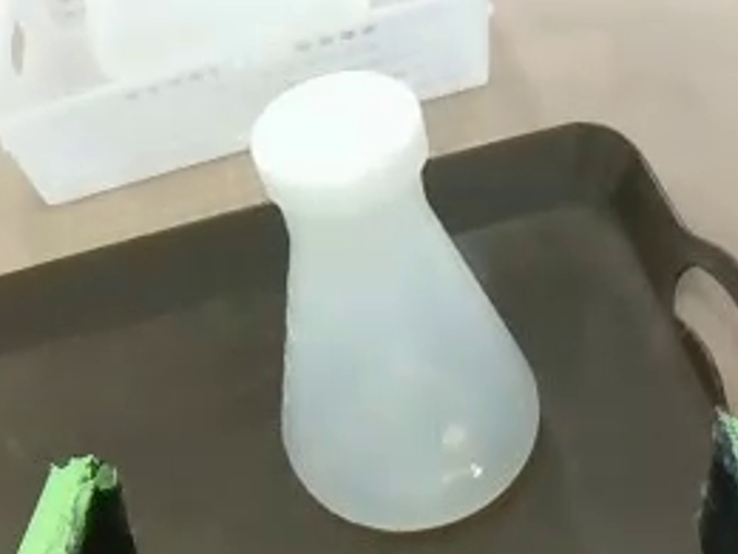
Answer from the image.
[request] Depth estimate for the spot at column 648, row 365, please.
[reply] 42.9 centimeters
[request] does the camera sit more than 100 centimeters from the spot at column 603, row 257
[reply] No
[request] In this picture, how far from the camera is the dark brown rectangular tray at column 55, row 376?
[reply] 48.8 centimeters
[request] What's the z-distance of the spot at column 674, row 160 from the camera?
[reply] 51.2 centimeters
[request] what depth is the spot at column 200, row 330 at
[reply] 48.9 centimeters
